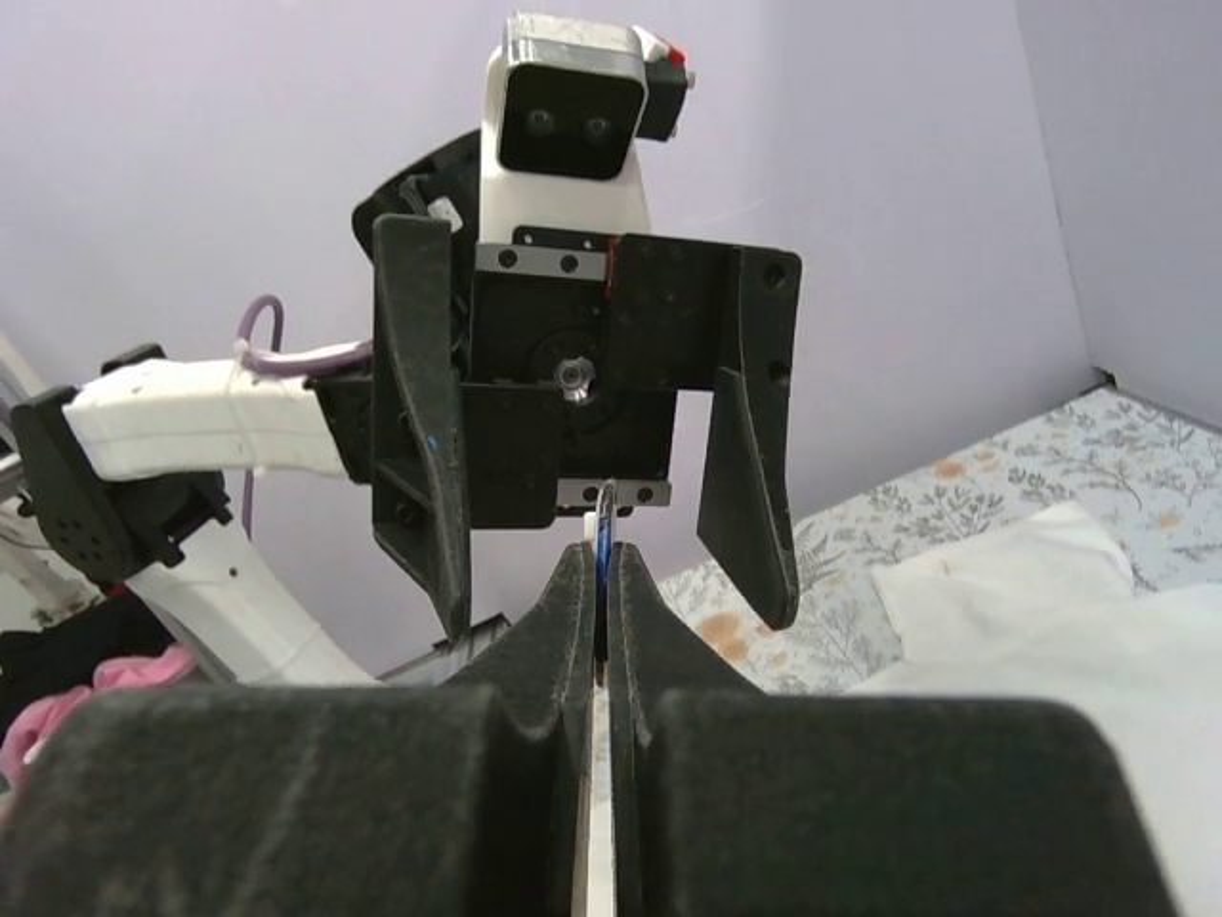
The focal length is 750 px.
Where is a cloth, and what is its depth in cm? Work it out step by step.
Position in the image: (961, 597)
Opposite edges: (891, 622), (1115, 544)
Apparent size = sqrt((1115 - 891)^2 + (622 - 544)^2) = 237 px
True size: about 18.5 cm
Distance = focal length * true size / apparent size = 750 * 18.5 / 237 = 58.5 cm
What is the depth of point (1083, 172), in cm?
71.7
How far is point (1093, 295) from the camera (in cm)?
78.3
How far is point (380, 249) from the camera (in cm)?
21.2
